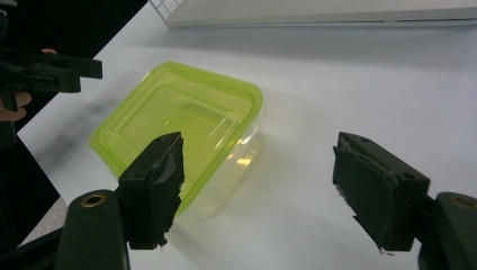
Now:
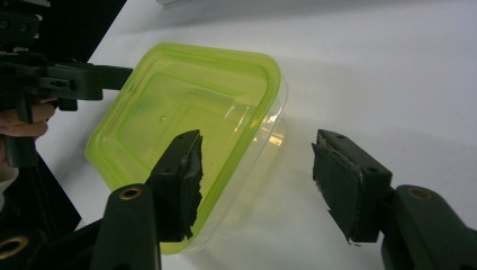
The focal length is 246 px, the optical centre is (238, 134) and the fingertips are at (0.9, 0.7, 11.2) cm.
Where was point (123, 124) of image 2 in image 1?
[127, 122]
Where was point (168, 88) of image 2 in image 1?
[171, 98]
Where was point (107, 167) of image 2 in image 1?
[109, 155]
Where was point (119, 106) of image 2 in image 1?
[125, 107]
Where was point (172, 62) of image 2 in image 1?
[177, 78]
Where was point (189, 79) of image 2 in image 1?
[191, 94]
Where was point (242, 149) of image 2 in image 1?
[224, 154]
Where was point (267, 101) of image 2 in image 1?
[249, 119]
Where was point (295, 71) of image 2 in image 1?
[274, 99]
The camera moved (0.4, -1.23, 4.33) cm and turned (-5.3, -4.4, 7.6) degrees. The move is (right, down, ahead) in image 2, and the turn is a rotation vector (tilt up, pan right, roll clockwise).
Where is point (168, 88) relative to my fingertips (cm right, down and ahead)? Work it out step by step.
In image 1: (171, 98)
Lens distortion: small, but the point shifts too little to triangulate reliably
Estimated depth ≈ 19.1 cm
Right of the camera = (x - centre x) × depth / focal length = (168 - 238) × 19.1 / 246 = -5.4 cm
Down from the camera = (y - centre y) × depth / focal length = (88 - 134) × 19.1 / 246 = -3.6 cm
From the fingertips = (right, down, depth) - fingertips = (-5.4, -3.6, 19.1) - (0.9, 0.7, 11.2) = (-6.3, -4.3, 7.9) cm
Is that point where the fingertips would close? no
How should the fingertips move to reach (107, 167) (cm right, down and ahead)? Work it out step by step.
In image 1: (109, 155)
Lens distortion: small
With the camera's turn undone = (109, 155) rotated by (5.3, 4.4, -7.6) degrees = (135, 147)
Parallax in x = 135 - 107 = 28 px
Pixels from centre = 135 - 238 = -103 px
Depth = (focal length × move right - pixels from centre × move ahead) / parallax = (246 × 0.4 - (-103) × 4.33) / 28 = (98.4 - (-445.99)) / 28 = 544.39 / 28 = 19.4 cm
Right of the camera = (x - centre x) × depth / focal length = (107 - 238) × 19.4 / 246 = -10.3 cm
Down from the camera = (y - centre y) × depth / focal length = (167 - 134) × 19.4 / 246 = 2.6 cm
From the fingertips = (right, down, depth) - fingertips = (-10.3, 2.6, 19.4) - (0.9, 0.7, 11.2) = (-11.2, 1.9, 8.2) cm
Is that point where the fingertips would close? no
